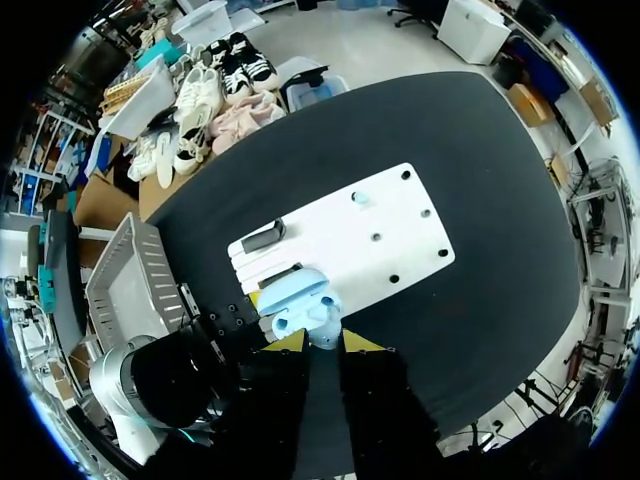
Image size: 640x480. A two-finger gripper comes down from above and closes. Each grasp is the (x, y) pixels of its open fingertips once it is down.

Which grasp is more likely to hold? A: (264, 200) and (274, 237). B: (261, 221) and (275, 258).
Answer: B

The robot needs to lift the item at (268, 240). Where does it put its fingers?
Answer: [[263, 225], [274, 253]]

